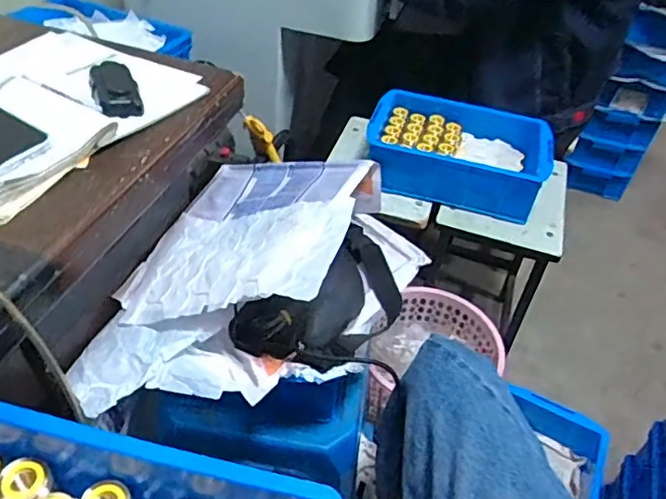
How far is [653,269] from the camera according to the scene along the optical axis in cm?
163.4

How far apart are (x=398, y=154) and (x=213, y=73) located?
0.436 m

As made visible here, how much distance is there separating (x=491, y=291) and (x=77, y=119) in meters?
1.192

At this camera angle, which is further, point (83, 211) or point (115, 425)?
point (115, 425)

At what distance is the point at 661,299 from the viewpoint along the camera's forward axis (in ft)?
5.176

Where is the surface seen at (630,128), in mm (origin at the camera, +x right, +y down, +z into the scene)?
(872, -354, 1681)

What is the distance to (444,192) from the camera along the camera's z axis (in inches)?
43.50

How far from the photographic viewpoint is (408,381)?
633 mm

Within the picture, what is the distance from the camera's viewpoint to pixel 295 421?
2.429 feet

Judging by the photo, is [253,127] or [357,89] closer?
[253,127]

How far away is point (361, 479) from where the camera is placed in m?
0.904

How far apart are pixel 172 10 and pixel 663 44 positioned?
1.226 meters

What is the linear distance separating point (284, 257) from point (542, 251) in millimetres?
575

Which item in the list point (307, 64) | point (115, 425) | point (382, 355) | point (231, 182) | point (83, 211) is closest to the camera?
point (83, 211)

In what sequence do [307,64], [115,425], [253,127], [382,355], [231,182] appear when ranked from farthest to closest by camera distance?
[307,64]
[382,355]
[253,127]
[231,182]
[115,425]

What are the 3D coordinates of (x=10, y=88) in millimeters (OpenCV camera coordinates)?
(-365, -182, 650)

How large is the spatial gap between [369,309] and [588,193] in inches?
54.55

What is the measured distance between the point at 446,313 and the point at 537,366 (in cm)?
38.7

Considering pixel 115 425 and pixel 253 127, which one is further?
pixel 253 127

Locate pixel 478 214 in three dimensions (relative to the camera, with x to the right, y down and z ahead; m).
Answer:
(0.277, -0.067, 1.092)

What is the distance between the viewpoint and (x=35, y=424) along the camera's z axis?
18.30 inches

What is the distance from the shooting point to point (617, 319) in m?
1.533

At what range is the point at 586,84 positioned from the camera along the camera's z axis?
4.423 ft
